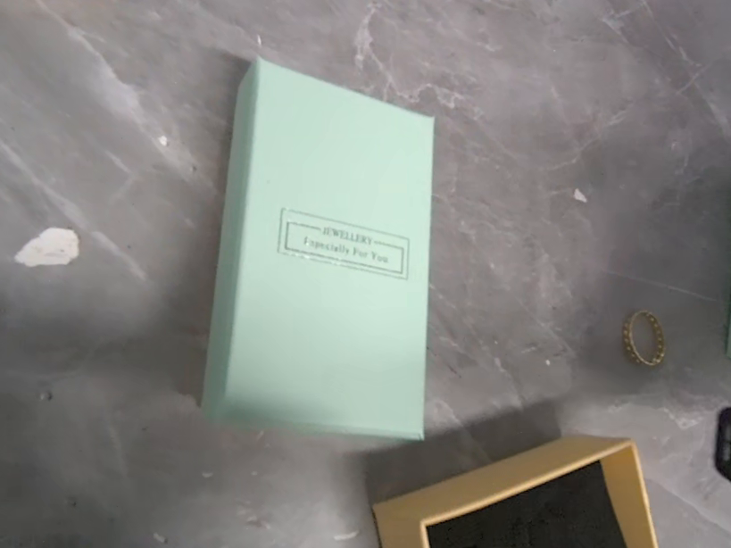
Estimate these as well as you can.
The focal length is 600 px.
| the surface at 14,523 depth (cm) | 12.6 |
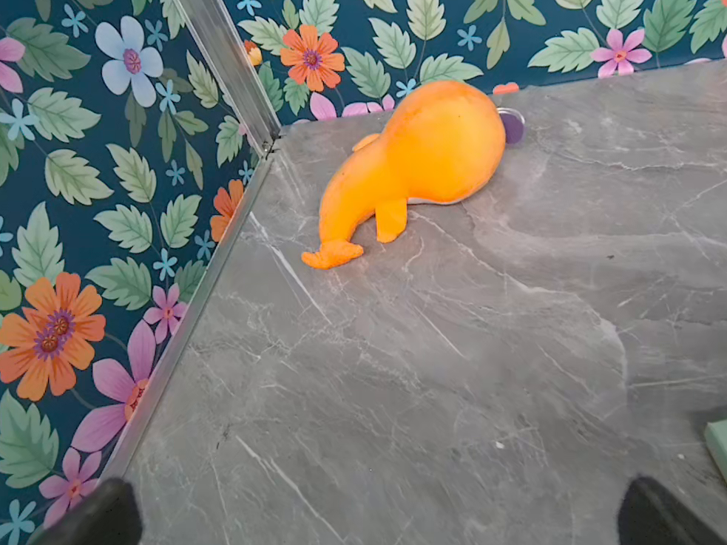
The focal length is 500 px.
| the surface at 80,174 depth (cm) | 48.6 |
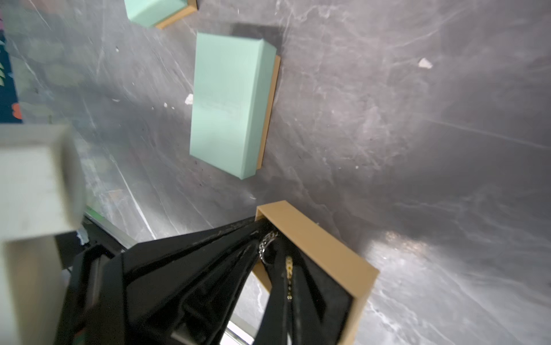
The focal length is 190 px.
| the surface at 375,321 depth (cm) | 13.6 |
